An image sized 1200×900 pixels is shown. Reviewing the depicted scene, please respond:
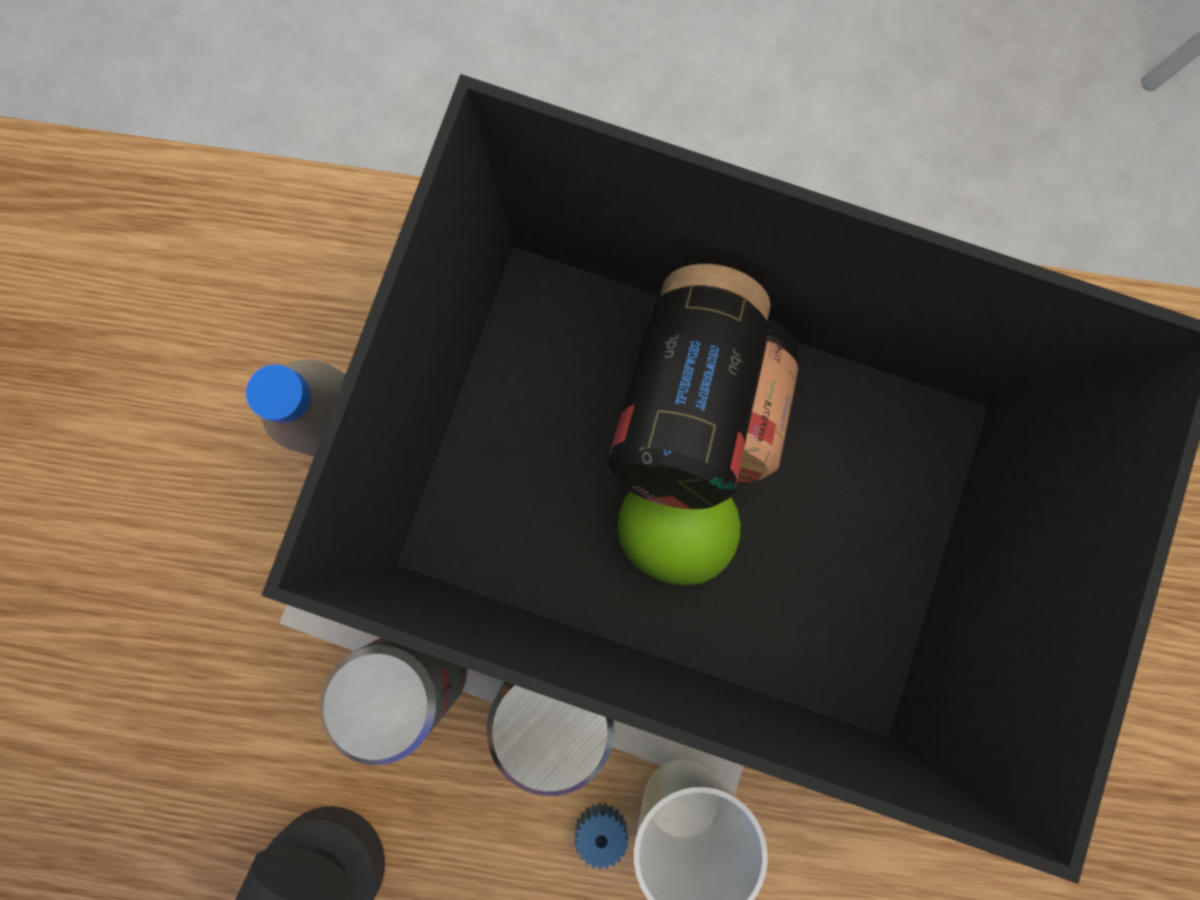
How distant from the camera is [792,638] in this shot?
1.875 feet

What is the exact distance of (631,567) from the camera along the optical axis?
576mm

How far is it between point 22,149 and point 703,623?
0.621m

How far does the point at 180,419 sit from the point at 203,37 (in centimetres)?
96.9

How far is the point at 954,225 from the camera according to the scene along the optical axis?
4.057 ft

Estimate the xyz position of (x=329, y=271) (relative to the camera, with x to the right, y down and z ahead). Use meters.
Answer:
(-0.202, -0.133, 0.600)

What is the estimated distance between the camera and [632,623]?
572mm

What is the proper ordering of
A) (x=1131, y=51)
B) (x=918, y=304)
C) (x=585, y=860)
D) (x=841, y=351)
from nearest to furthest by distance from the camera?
1. (x=918, y=304)
2. (x=585, y=860)
3. (x=841, y=351)
4. (x=1131, y=51)

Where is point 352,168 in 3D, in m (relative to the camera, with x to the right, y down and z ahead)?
(-0.187, -0.213, 0.608)

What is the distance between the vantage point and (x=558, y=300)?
594 millimetres

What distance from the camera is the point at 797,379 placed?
1.934 ft

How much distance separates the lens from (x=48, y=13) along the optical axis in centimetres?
126.2

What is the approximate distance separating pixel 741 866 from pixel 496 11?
124.9 cm

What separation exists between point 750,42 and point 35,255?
1058mm

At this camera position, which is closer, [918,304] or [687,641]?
[918,304]

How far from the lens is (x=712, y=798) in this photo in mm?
560

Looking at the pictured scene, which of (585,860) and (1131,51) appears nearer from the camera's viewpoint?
(585,860)
